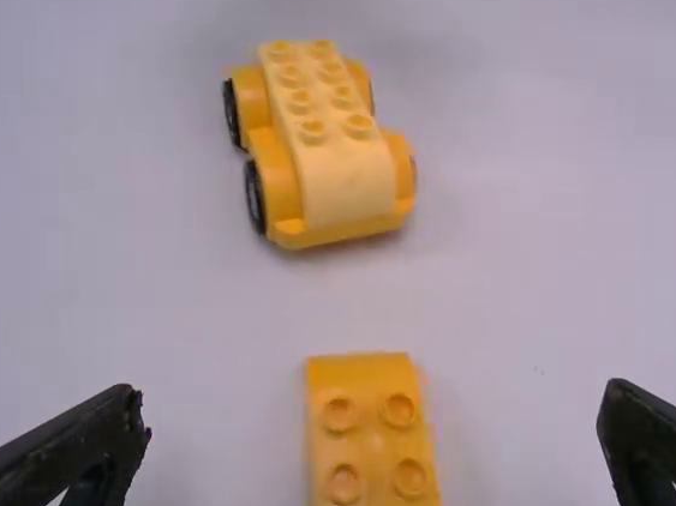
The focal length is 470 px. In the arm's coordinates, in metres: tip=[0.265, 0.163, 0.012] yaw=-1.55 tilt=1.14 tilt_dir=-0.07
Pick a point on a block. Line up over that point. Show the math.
Block: pixel (372, 451)
Spot straight below the gripper: (348, 453)
Error right in the image ≈ 0.006 m
Error up in the image ≈ 0.000 m
Image right, in the arm's axes = (cos(yaw), sin(yaw)) = (cos(-1.55), sin(-1.55)) = (0.021, -1.000)
Image up, in the arm's axes = (-sin(yaw), cos(yaw)) = (1.000, 0.021)
Move = error right · image right + error up · image up = 0.006 · (0.021, -1.000) + 0.000 · (1.000, 0.021) = (0.000, -0.006) m
Target = tip + move = (0.265, 0.163) + (0.000, -0.006) = (0.265, 0.157) m
Distance to move = √(0.000² + (-0.006)²) = 0.006 m
Lined up before moving (within 0.02 m)? 0.006 < 0.02, so yes
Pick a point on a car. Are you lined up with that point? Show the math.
Car: pixel (334, 172)
Spot straight below the gripper: (348, 453)
Error right in the image ≈ -0.009 m
Error up in the image ≈ 0.085 m
Image right, in the arm's axes = (cos(yaw), sin(yaw)) = (cos(-1.55), sin(-1.55)) = (0.021, -1.000)
Image up, in the arm's axes = (-sin(yaw), cos(yaw)) = (1.000, 0.021)
Move = error right · image right + error up · image up = -0.009 · (0.021, -1.000) + 0.085 · (1.000, 0.021) = (0.085, 0.011) m
Target = tip + move = (0.265, 0.163) + (0.085, 0.011) = (0.350, 0.174) m
Distance to move = √(0.085² + 0.011²) = 0.086 m
Lined up (within 0.02 m)? 0.086 ≥ 0.02, so no
